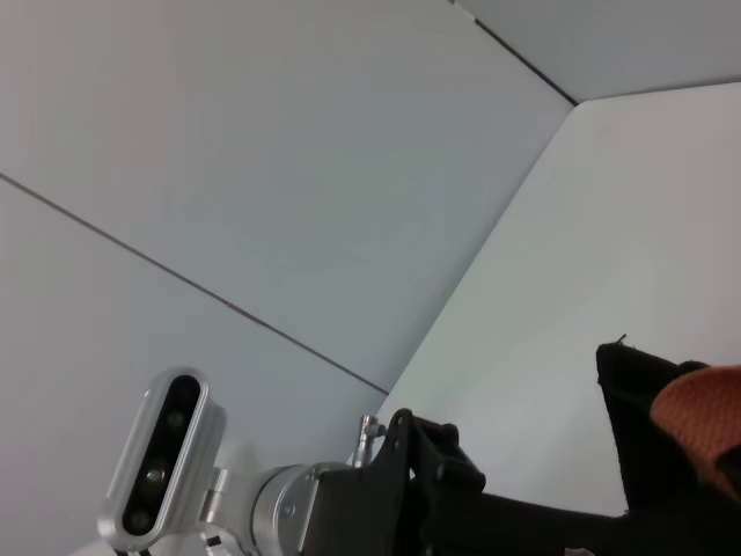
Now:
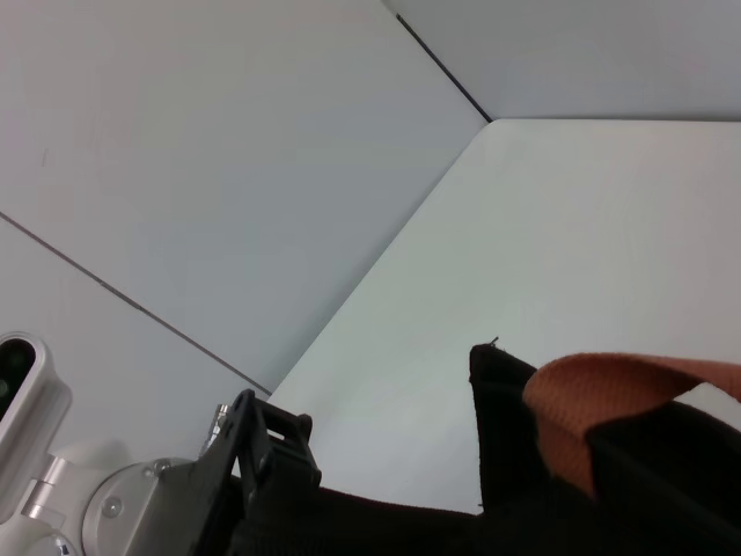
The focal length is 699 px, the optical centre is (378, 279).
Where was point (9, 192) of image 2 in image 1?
[140, 231]
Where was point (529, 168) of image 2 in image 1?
[620, 147]
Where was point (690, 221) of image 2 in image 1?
out of view
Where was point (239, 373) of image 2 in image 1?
[357, 377]
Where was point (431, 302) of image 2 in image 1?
[533, 291]
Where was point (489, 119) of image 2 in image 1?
[575, 103]
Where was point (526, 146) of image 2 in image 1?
[615, 125]
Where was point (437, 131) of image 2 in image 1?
[523, 122]
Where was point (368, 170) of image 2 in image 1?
[459, 170]
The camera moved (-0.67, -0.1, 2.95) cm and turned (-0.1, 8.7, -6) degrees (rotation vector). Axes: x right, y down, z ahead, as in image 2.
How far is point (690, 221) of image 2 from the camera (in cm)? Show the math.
Same point in image 1: out of view, so can't triangulate
Depth ≈ 48.4 cm
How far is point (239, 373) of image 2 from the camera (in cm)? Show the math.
Same point in image 1: (357, 377)
Lens distortion: small
Corrected for the turn = (357, 377) rotated by (0.1, -8.7, 6) degrees = (239, 369)
Parallax in y = 369 - 373 = -4 px, too small to triangulate
Depth ≈ 78.6 cm
